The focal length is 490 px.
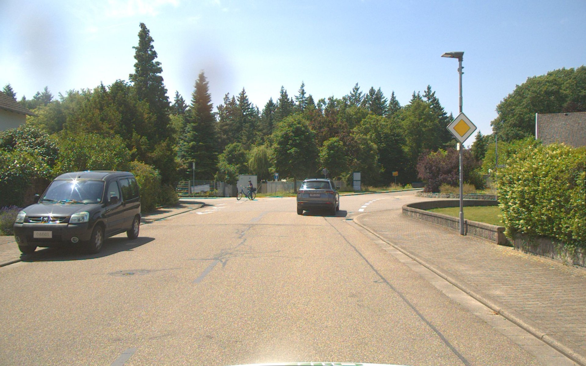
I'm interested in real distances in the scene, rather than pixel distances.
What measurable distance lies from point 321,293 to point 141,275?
10.8ft

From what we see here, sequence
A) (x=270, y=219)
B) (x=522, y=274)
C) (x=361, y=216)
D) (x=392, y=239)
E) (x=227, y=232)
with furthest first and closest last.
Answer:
1. (x=361, y=216)
2. (x=270, y=219)
3. (x=227, y=232)
4. (x=392, y=239)
5. (x=522, y=274)

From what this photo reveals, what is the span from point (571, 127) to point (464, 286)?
1666 inches

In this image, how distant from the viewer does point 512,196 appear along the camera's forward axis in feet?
33.1

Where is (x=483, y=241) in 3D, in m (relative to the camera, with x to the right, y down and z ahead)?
(4.41, 1.40, 11.73)

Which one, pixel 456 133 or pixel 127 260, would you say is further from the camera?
pixel 456 133

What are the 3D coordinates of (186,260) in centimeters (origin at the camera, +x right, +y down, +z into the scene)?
(-216, 150, 960)

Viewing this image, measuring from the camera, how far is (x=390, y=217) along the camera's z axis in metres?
19.6

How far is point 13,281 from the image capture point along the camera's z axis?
7.93m

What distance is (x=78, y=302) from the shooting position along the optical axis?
252 inches

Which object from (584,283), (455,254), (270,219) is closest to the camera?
(584,283)

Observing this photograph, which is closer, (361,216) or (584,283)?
(584,283)

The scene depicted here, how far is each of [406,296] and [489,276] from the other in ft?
6.31

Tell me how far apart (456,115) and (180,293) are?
963 centimetres

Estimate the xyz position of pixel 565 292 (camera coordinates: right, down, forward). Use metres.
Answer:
(3.58, 1.43, 6.59)

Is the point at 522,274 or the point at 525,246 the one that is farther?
the point at 525,246

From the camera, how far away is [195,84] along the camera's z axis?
57.4 metres

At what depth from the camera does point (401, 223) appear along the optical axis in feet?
56.3

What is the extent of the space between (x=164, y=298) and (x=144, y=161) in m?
18.7

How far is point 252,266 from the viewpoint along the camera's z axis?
905 cm

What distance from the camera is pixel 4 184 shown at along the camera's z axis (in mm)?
16330

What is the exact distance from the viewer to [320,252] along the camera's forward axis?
10756 millimetres

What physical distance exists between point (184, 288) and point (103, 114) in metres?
25.8
